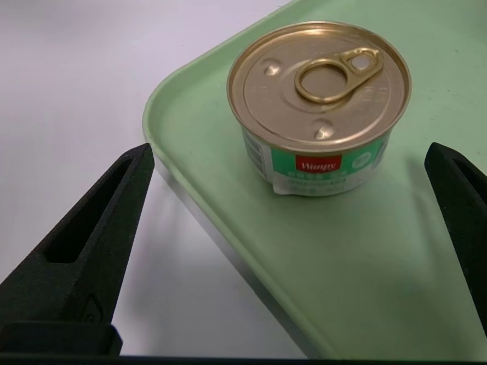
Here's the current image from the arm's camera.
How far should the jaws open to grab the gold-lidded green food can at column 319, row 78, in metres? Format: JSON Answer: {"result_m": 0.063}
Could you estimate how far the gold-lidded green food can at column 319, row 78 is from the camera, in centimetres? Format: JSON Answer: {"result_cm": 13.3}
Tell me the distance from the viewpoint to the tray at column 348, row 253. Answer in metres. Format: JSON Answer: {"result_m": 0.130}
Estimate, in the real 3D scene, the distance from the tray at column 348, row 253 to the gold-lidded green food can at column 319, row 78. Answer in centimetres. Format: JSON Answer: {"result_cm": 6.6}
